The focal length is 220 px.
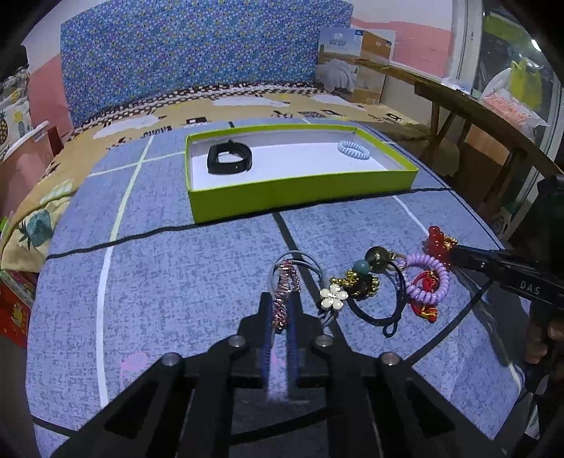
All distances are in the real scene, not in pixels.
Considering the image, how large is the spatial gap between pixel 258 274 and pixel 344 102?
4.146 feet

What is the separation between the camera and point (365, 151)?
314mm

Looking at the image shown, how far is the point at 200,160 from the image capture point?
0.846ft

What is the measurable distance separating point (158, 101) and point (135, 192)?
41.84 inches

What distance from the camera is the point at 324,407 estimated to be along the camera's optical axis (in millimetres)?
91

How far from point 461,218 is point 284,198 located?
262 millimetres

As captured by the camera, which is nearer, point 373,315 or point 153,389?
point 153,389

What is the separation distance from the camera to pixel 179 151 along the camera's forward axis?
28.2 centimetres

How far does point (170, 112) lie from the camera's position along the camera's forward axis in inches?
27.24

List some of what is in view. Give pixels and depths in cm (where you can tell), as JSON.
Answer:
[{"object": "blue table", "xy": [176, 282], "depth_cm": 14.0}, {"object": "black band", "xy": [229, 162]}, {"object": "red knotted cord", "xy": [431, 283]}, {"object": "pale blue coil tie", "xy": [353, 150]}, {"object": "white flower clip", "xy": [333, 297], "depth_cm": 12.4}, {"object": "green tray", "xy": [300, 197], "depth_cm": 19.8}]

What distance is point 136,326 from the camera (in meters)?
0.112

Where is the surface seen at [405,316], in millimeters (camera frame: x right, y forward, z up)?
(93, 133, -55)

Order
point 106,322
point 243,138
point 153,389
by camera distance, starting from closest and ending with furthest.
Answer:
point 153,389 → point 106,322 → point 243,138

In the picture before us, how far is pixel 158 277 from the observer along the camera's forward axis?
0.460 ft

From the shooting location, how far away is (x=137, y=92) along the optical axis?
0.838m

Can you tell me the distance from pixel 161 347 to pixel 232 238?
100mm

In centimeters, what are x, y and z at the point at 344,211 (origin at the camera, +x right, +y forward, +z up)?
(6.4, 20.5, 3.0)

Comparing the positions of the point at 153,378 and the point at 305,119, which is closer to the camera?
the point at 153,378
